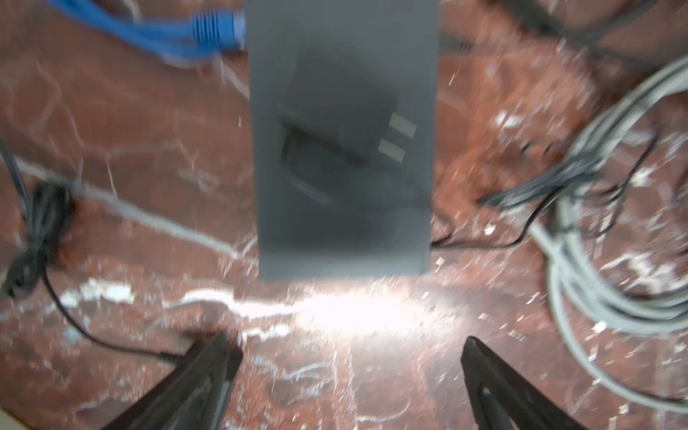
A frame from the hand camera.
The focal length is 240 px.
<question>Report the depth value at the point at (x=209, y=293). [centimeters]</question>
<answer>16.4</answer>
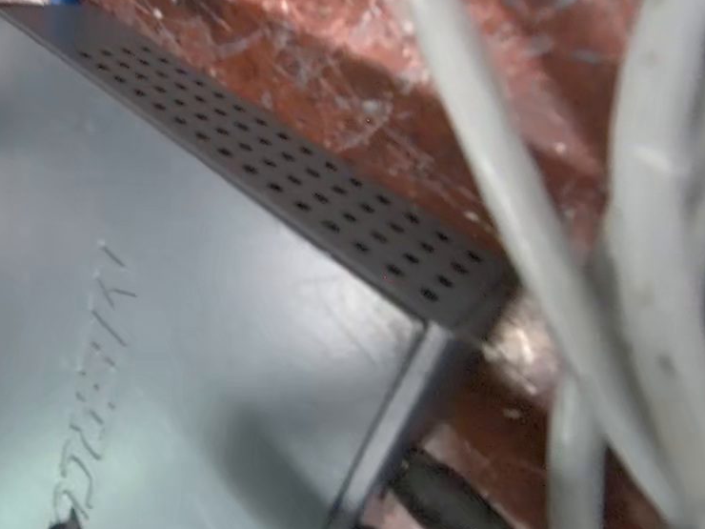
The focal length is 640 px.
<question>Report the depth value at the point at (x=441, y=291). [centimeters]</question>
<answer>8.6</answer>
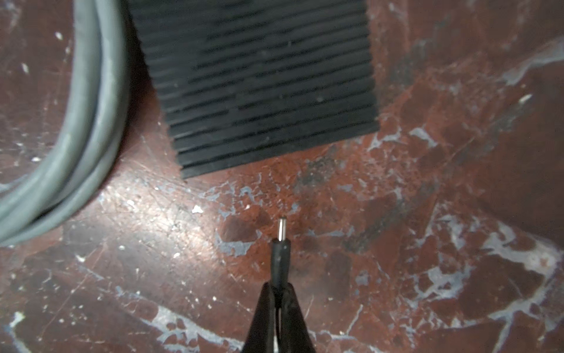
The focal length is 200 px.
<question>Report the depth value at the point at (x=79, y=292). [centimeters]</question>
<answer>10.0</answer>
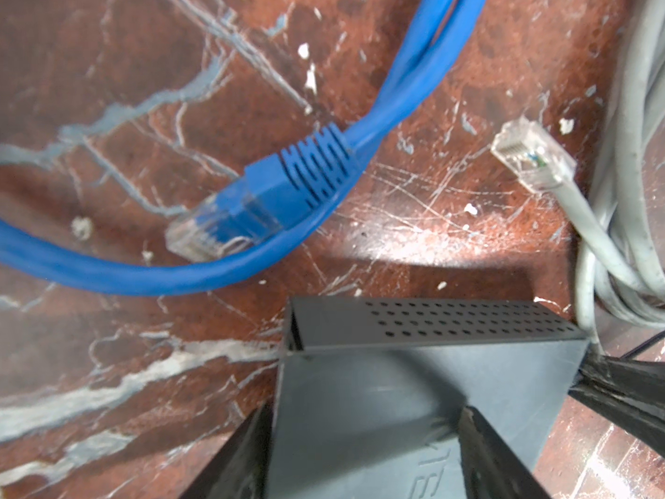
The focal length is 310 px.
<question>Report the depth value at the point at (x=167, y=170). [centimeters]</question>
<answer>7.4</answer>
